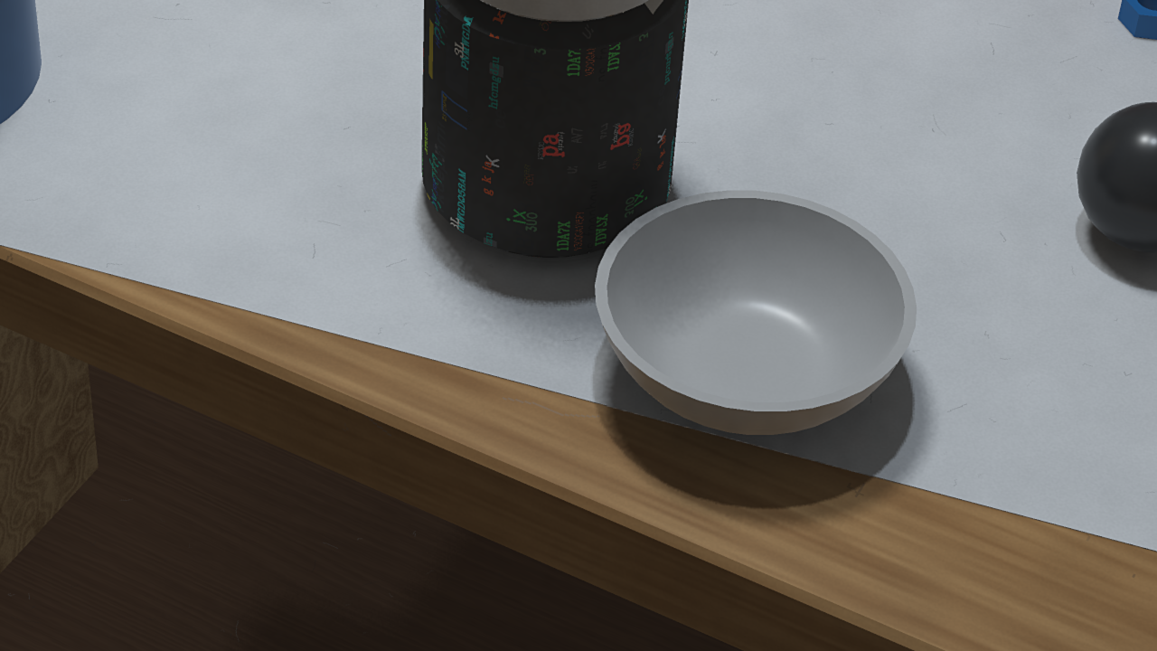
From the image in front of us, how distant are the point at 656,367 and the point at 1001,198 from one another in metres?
0.123

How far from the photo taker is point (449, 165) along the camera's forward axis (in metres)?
0.733

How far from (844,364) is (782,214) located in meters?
0.043

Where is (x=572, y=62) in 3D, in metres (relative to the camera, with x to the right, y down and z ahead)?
(-0.001, -0.064, 0.694)

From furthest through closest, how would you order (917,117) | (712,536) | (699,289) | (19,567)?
(19,567)
(917,117)
(699,289)
(712,536)

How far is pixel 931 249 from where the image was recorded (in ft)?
2.483

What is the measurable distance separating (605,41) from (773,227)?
7.2cm

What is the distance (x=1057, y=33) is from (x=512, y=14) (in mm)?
207

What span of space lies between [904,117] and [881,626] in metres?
0.187

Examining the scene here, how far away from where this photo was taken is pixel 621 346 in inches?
26.97

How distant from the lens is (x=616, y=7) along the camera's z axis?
690 mm

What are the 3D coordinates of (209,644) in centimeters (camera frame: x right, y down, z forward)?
(-22.5, 19.4, 172.3)

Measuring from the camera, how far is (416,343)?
721 millimetres

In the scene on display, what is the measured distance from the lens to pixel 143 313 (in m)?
0.726

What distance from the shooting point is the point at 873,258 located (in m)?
0.716

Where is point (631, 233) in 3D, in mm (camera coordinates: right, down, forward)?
(13, -23, 715)

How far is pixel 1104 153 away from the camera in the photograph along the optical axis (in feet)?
2.428

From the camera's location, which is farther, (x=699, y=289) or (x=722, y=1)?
(x=722, y=1)

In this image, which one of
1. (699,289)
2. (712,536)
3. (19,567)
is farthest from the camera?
(19,567)

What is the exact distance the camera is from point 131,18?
812 mm

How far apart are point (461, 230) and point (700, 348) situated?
7.3 centimetres
